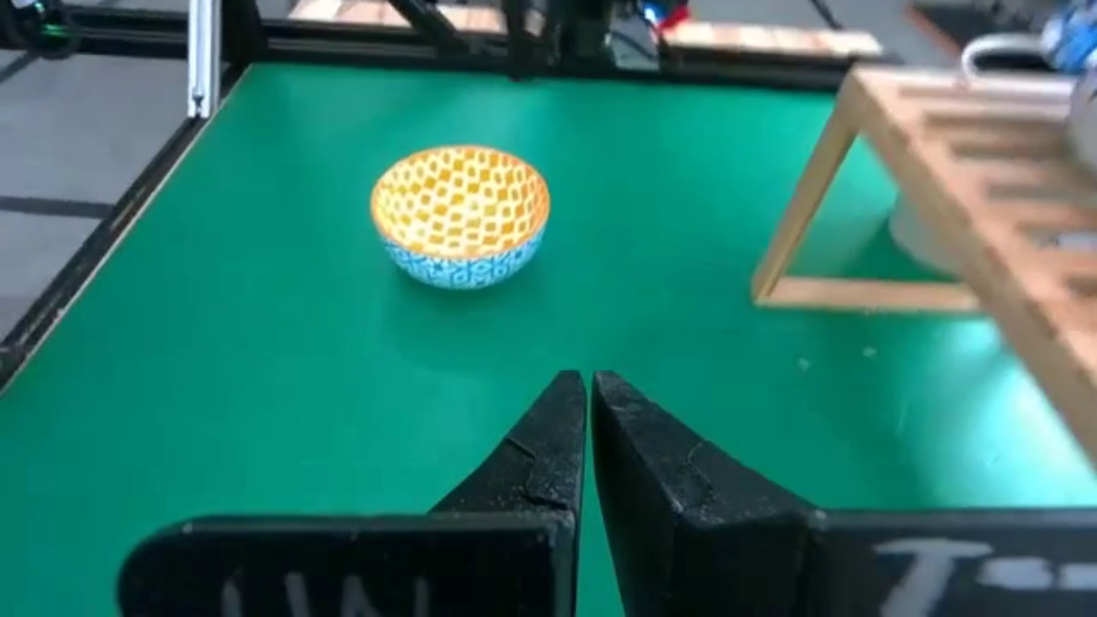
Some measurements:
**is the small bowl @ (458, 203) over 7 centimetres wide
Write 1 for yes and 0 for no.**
1

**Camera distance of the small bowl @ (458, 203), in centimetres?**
42.8

